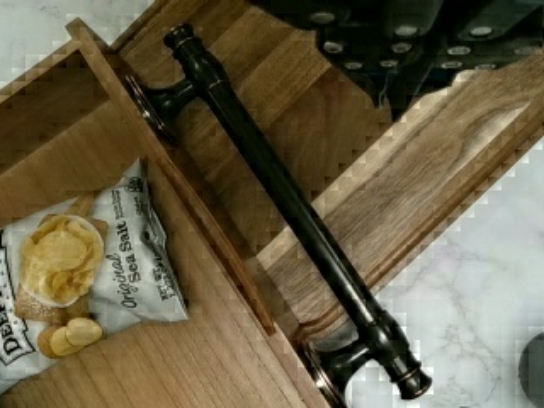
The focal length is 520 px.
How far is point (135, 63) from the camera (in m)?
0.46
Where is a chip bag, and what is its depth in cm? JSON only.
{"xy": [63, 276], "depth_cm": 38.4}
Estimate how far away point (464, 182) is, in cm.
42.5
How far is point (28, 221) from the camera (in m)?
0.41
